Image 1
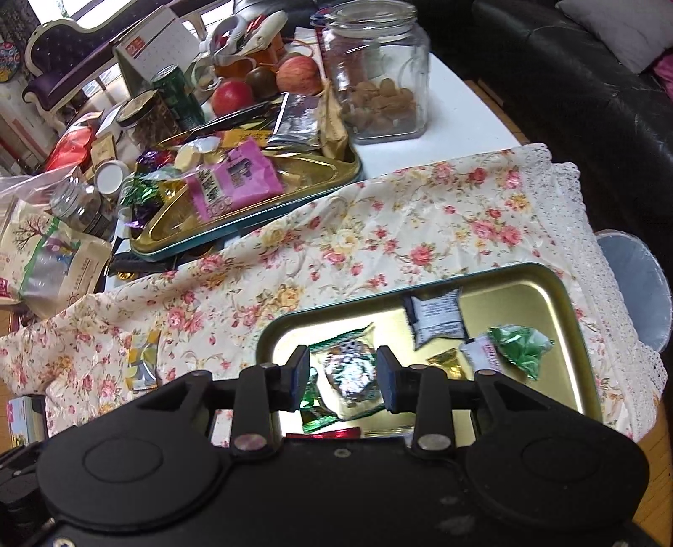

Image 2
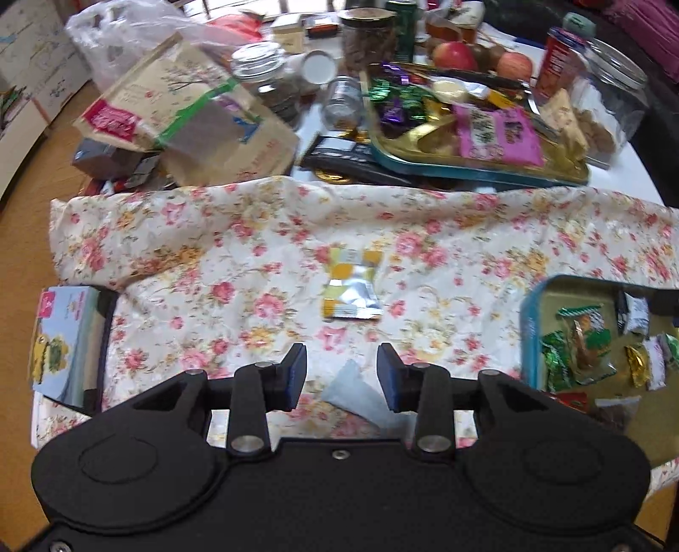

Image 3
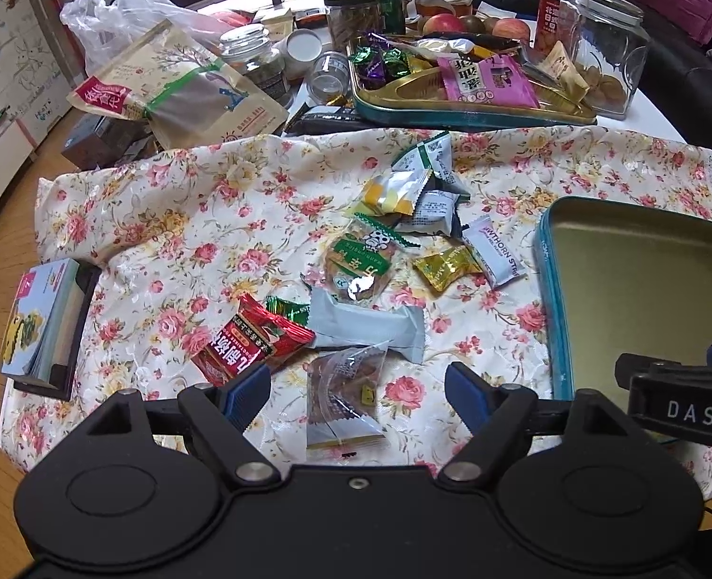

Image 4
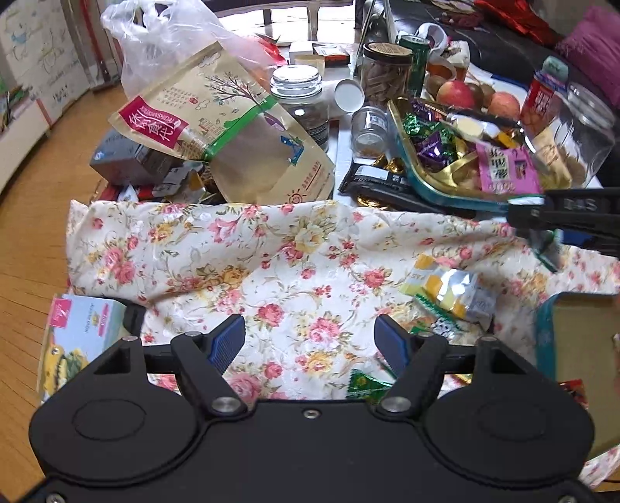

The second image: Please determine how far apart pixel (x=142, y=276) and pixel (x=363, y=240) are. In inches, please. 9.4
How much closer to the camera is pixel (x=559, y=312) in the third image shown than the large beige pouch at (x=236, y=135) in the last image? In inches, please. 2.0
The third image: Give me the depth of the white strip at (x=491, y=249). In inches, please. 10.2
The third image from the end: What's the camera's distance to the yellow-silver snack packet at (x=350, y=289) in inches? 10.8
